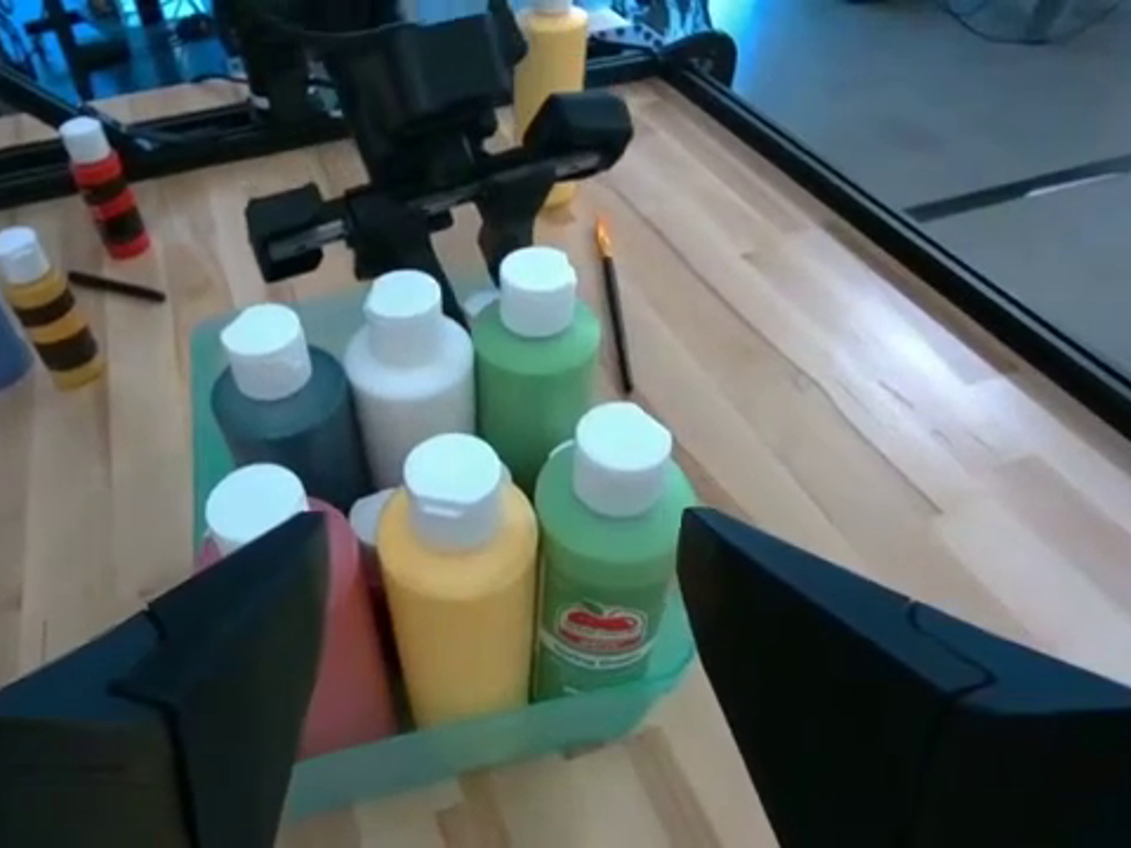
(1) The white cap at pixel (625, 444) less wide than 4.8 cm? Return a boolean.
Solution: true
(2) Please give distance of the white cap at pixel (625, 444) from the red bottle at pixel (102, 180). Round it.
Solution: approx. 46 cm
